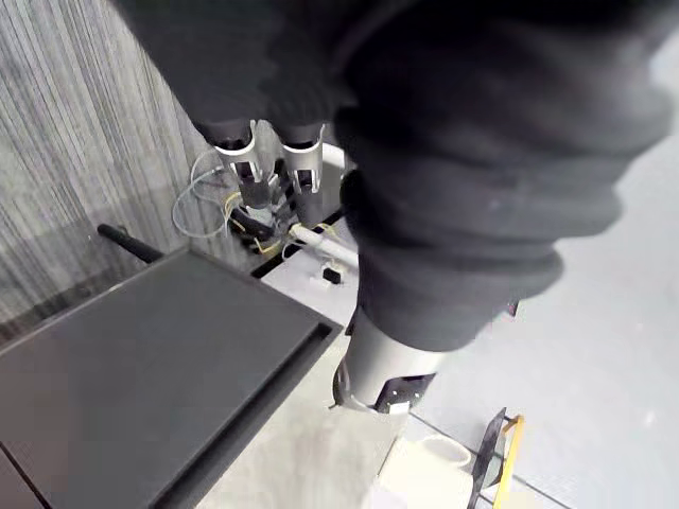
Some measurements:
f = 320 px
**Which is farther from the spot the photo was taken from, the spot at <103, 44> or the spot at <383, 322>?**
spot at <103, 44>

**Which is farther from the spot the photo was taken from, the spot at <545, 368> or the spot at <245, 411>?**
spot at <545, 368>

**Which is farther from the spot the photo was taken from, the spot at <100, 193> or the spot at <540, 432>?**
spot at <540, 432>

**What depth would a depth sensor at the camera report for the spot at <526, 439> (meters)? No need to be exact. Leave out the unit.**
0.88

**Roughly how far is the spot at <540, 432> from the spot at <245, 411> in the actual scene (meters)? No need to be exact. Leave out the unit.**
0.88

